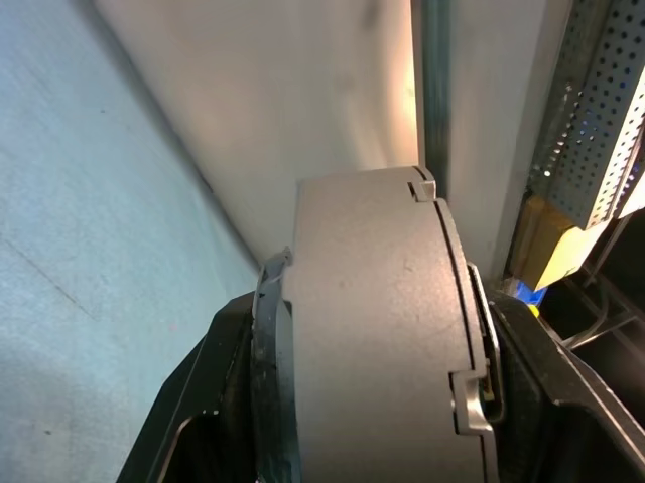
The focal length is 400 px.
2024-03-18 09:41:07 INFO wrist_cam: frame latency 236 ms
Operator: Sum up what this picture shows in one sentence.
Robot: It is a close-up of a grey casing between black parts, with a pale blue surface on the left and a perforated metal box at the upper right.
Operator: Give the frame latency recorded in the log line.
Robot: 236 ms
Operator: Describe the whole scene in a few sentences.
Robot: A grey, curved casing with dark seams and a small latch-like piece fills the lower middle, with black parts on either side of it. Behind it are a pale blue surface on the left and a shiny metallic surface at the top. On the right there is a perforated metal box, a yellowish block and some thin metal bars against a dark background.
Operator: Camera distance of the point at (x=122, y=309) (mm)? Roughly is fine.
Robot: 214 millimetres.
Operator: So is the point at (x=431, y=184) further from the camera than 100 millimetres, would you say?
Robot: No.
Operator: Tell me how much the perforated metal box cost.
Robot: The photo can't show its price.
Operator: What is the Euclidean distance between the point located at (x=378, y=312) and the point at (x=81, y=423) (mm)? Roughly is fine.
Robot: 144 millimetres.
